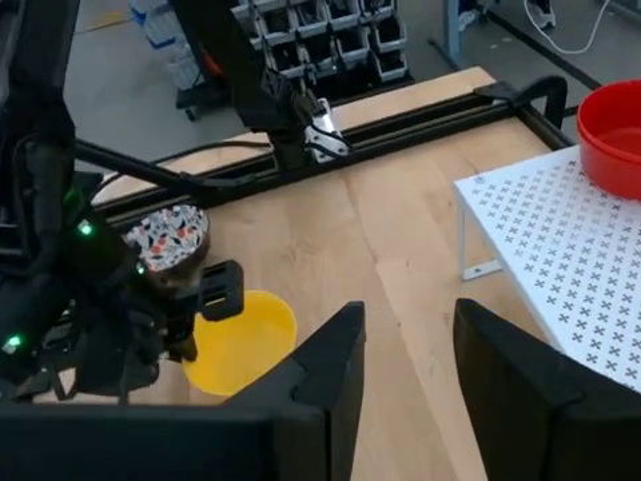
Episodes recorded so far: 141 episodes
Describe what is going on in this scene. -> A robot's wrist camera looks down at a wooden work table, with its own dark gripper fingers at the bottom and another black robot arm on the left. A yellow dish, a patterned round item and a white stand holding a red container are on the table. Small storage bins stand on the floor in the background.
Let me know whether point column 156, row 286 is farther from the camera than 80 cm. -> Nope
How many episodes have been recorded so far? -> So far, 141 episodes have been recorded.
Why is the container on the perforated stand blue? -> The container on the perforated stand is actually red, not blue.
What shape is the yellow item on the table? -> Round, like a disc
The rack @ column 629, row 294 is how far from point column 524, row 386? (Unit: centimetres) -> 28.3 cm
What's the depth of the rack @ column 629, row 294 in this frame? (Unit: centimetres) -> 27.9 cm
